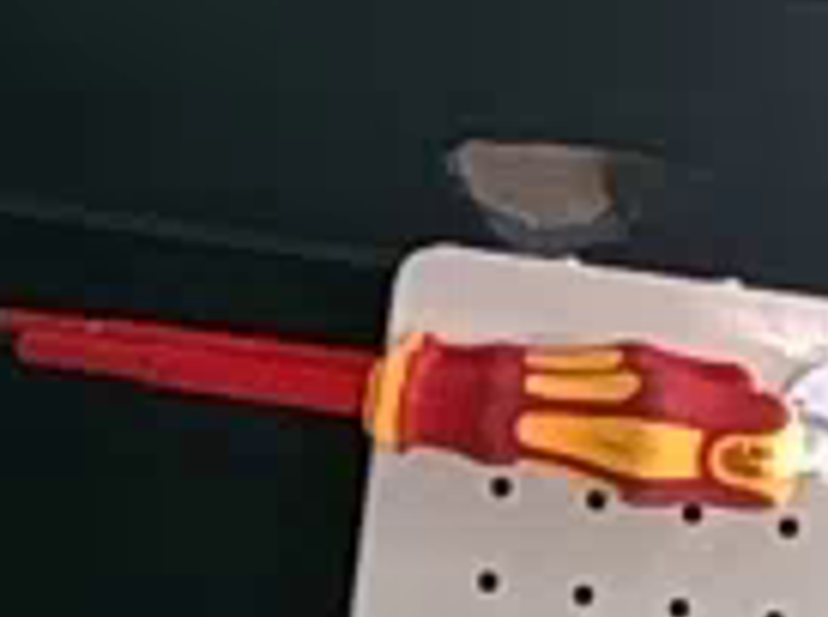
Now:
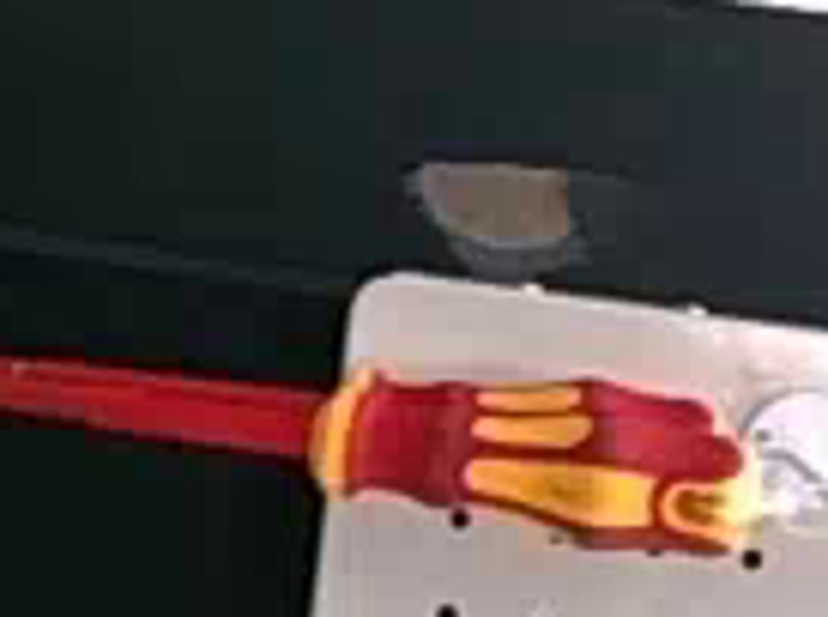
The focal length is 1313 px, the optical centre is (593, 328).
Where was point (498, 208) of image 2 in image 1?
[537, 186]
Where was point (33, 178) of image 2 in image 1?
[78, 157]
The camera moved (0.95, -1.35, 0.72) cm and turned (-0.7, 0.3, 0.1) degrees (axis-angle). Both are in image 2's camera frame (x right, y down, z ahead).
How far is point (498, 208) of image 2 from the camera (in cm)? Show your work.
Match in image 1: (537, 186)
Lens distortion: small
With the camera's turn undone = (537, 186) rotated by (0.7, -0.3, -0.1) degrees = (530, 170)
Shift in y = 170 - 208 = -38 px
Pixels from centre = 170 - 328 = -158 px
Depth = (focal length × move down - pixels from centre × move ahead) / shift = (1313 × (-1.35) - (-158) × 0.72) / (-38) = (-1772.55 - (-113.76)) / (-38) = -1658.79 / (-38) = 43.7 cm
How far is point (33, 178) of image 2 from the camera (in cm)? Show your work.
Match in image 1: (78, 157)
Lens distortion: small
With the camera's turn undone = (78, 157) rotated by (0.7, -0.3, -0.1) degrees = (69, 141)
Shift in y = 141 - 178 = -37 px
Pixels from centre = 141 - 328 = -187 px
Depth = (focal length × move down - pixels from centre × move ahead) / shift = (1313 × (-1.35) - (-187) × 0.72) / (-37) = (-1772.55 - (-134.64)) / (-37) = -1637.91 / (-37) = 44.3 cm
